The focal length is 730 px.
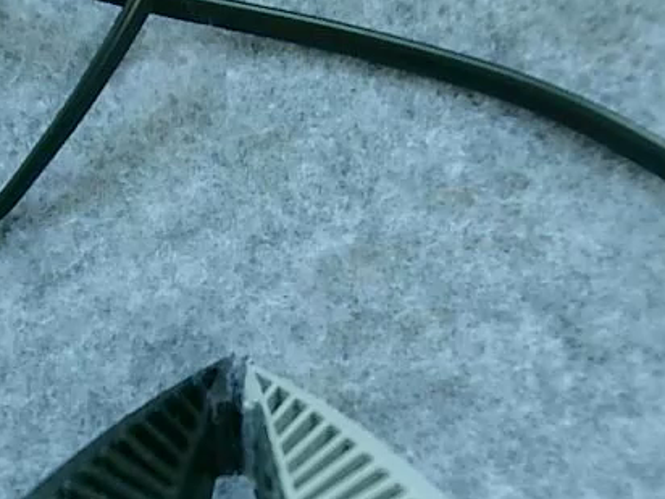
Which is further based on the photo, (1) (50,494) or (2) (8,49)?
(2) (8,49)

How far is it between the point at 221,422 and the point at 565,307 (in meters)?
0.058

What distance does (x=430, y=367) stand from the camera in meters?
0.121

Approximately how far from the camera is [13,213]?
132mm

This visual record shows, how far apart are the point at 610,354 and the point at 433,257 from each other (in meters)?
0.031

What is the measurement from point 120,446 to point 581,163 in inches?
3.29

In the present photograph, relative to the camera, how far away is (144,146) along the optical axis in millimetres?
130

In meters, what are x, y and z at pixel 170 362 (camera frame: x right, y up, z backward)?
(-0.029, -0.020, -0.127)

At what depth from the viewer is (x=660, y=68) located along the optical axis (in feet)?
0.395

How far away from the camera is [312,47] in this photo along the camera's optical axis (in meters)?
0.127

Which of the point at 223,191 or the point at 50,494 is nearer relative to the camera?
the point at 50,494

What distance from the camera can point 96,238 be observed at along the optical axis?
0.130 metres

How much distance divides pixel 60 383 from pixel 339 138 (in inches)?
2.64

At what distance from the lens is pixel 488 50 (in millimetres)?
124

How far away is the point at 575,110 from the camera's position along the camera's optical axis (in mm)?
119

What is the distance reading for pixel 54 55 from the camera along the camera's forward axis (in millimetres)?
133

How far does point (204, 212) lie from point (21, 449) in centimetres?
5.6

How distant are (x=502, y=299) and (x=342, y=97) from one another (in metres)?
0.043

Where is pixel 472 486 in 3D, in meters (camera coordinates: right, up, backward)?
(0.023, -0.039, -0.120)

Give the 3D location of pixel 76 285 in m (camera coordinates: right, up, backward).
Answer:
(-0.047, -0.006, -0.130)
